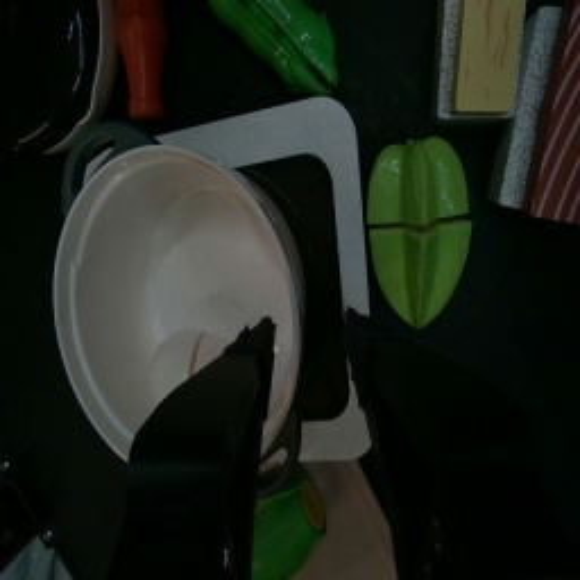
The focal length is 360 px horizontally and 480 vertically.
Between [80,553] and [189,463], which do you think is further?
[80,553]

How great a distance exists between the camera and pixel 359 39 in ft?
0.518

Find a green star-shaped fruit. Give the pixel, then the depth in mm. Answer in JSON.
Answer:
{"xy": [424, 220], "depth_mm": 142}

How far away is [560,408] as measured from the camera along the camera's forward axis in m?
0.163

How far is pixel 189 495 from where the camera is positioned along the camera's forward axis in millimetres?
70

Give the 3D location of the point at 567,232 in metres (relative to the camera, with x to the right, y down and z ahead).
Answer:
(0.120, -0.019, 0.152)

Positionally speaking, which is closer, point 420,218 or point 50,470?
point 420,218

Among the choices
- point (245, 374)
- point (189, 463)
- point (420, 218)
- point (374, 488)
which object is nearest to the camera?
point (189, 463)

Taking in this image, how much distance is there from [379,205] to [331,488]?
0.400 ft

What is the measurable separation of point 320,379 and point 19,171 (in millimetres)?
203

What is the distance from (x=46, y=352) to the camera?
0.746ft

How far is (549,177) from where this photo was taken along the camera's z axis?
129mm

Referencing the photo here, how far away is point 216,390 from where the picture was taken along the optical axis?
9.0 cm

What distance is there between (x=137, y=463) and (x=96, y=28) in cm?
16.4

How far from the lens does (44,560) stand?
25.2cm

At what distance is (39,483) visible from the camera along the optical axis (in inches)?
9.60

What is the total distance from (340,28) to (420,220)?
75 millimetres

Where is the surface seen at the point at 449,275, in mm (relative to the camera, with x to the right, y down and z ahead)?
(68, -5, 150)
